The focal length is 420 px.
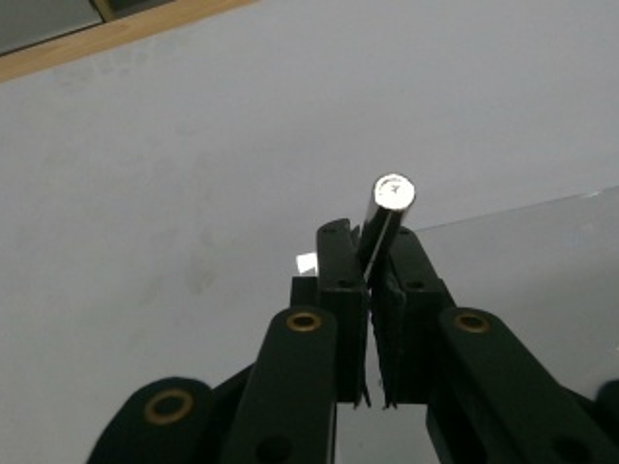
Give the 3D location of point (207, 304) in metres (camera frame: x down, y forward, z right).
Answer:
(0.032, 0.185, -0.044)

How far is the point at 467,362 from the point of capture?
0.206ft

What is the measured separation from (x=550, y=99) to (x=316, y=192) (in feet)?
0.464

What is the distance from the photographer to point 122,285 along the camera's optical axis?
0.631 ft

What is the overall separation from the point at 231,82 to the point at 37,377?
0.181 metres

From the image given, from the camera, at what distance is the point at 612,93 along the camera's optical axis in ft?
0.744

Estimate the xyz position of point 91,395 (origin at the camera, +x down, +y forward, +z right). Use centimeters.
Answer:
(6.6, 17.0, -8.8)

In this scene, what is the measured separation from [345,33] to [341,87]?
0.048 meters

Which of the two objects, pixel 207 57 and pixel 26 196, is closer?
pixel 26 196

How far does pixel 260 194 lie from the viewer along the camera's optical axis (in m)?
0.211

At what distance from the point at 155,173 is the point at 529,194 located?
0.189 m

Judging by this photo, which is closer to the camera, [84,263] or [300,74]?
[84,263]

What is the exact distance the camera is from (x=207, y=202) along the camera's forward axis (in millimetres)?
211

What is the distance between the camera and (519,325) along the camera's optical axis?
16.9 centimetres

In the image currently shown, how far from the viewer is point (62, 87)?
26.0 centimetres

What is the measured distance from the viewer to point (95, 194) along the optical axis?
0.719ft

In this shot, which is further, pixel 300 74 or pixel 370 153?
pixel 300 74
